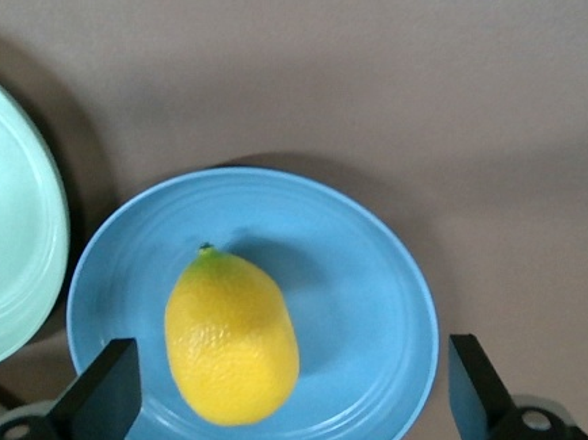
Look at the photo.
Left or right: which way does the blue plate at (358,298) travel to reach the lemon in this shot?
left
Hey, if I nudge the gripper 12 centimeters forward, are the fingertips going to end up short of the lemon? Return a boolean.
false
